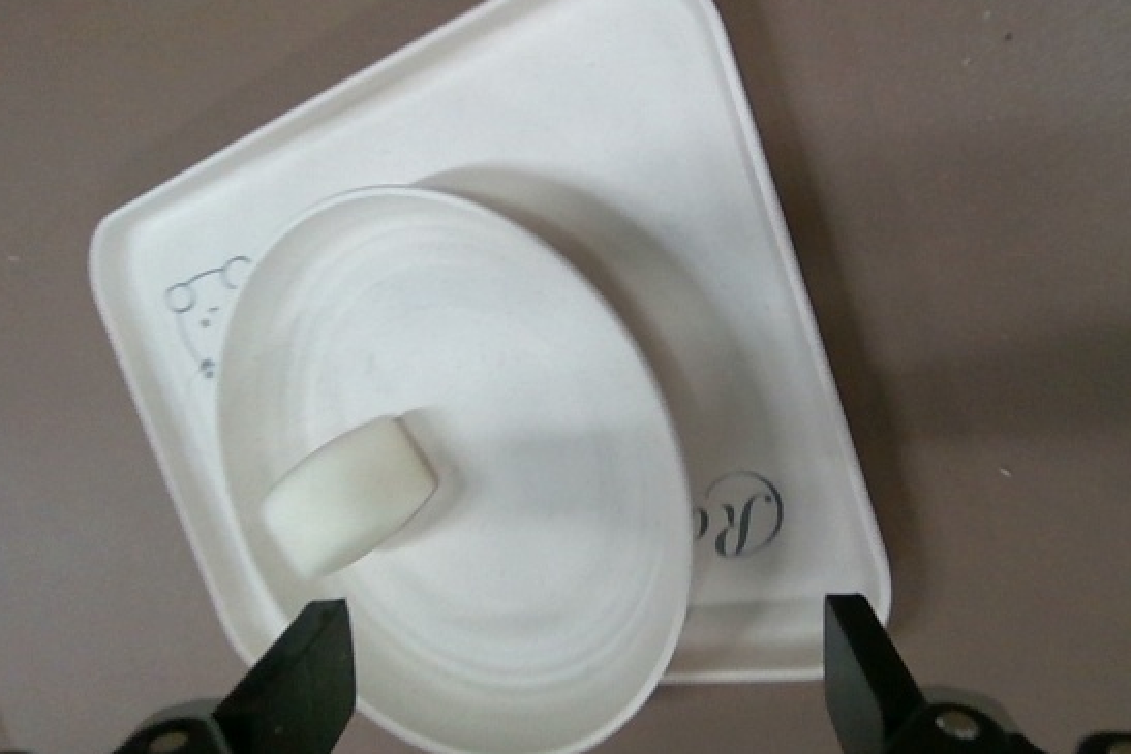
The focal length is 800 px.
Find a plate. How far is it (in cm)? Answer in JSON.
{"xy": [520, 614], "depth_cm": 29.5}
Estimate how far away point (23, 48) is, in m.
0.35
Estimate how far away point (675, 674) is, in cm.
27.4
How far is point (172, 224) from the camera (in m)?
0.33
